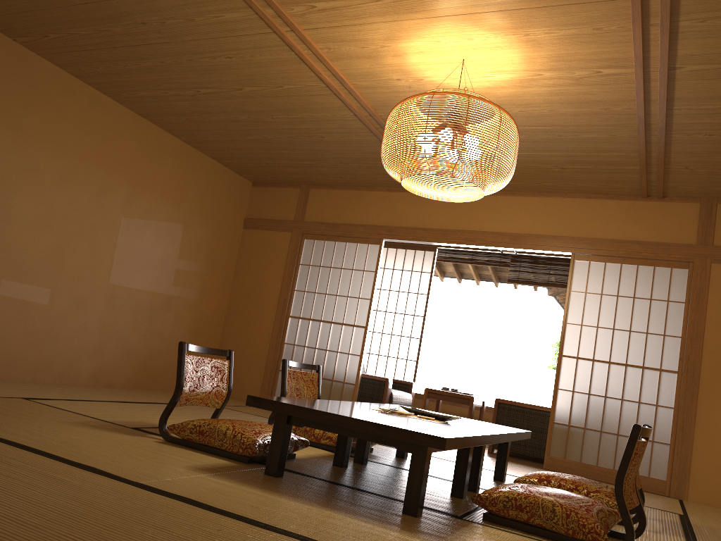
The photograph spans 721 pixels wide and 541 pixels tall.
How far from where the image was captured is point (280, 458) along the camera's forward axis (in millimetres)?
2957

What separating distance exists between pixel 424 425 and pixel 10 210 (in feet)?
12.0

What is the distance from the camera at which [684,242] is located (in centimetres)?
532

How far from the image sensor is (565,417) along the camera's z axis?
313 inches

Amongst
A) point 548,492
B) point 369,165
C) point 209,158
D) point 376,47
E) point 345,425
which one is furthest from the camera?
point 209,158

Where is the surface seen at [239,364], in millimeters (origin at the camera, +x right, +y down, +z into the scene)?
(-1356, 910, 6971)

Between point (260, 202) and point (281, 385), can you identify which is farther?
point (260, 202)

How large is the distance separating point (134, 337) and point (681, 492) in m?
4.95

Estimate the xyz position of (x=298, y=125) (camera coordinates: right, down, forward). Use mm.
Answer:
(-531, -1340, 5320)

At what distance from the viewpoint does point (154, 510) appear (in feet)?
6.72

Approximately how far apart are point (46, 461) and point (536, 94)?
344cm

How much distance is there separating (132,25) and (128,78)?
37.2 inches

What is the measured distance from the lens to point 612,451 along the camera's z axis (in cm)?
770

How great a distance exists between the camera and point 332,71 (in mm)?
4177

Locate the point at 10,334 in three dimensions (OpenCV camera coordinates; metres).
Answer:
(-2.71, 0.40, 4.84)

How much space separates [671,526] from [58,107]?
5.26 meters

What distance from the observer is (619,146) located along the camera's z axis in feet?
15.1

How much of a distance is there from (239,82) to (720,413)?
4.55 m

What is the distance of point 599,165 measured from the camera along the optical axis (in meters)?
5.03

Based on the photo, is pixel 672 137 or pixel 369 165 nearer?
pixel 672 137

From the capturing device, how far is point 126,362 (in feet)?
19.4

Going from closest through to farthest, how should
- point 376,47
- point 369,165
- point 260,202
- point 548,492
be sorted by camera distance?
point 548,492
point 376,47
point 369,165
point 260,202
